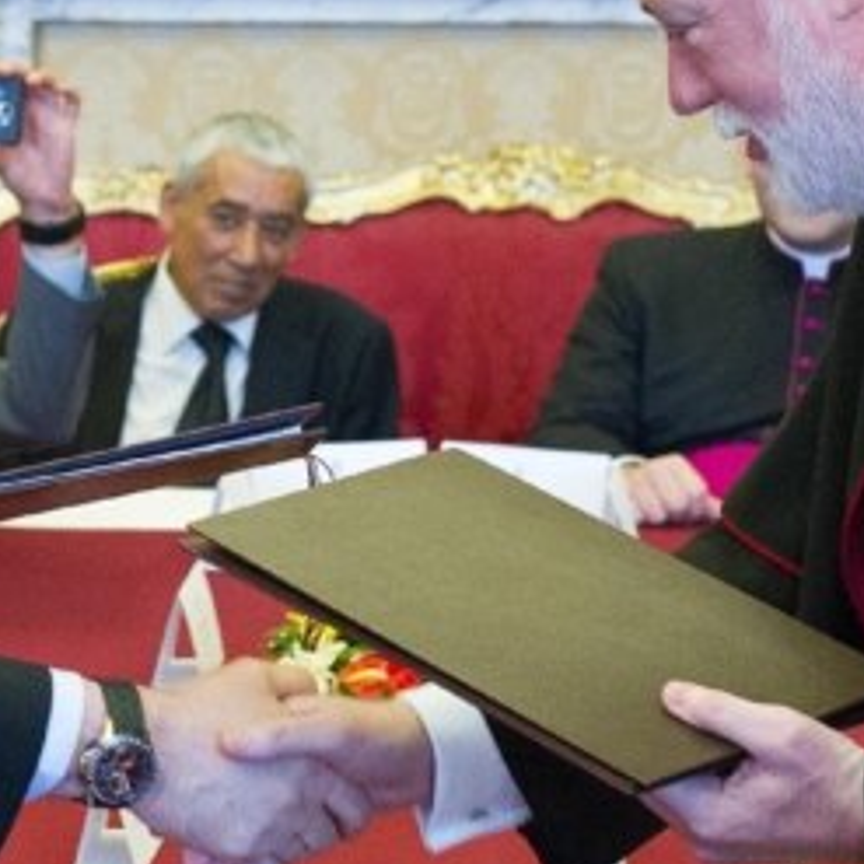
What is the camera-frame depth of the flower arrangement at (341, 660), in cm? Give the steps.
Edge pixels: (282, 618), (411, 688)
Actual span parallel to the image plane ≈ 13.3 cm
Span in the image = √((411 - 282)² + (688 - 618)²) = 147 px
Focal length ≈ 3000 px
Distance from the camera = focal length · actual span / span in the image = 3000 · 13.3 / 147 = 271.4 cm
